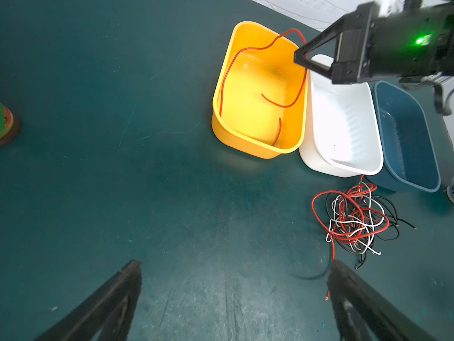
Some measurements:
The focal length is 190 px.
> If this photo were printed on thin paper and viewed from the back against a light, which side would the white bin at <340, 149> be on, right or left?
left
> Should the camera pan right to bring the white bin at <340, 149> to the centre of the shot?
yes
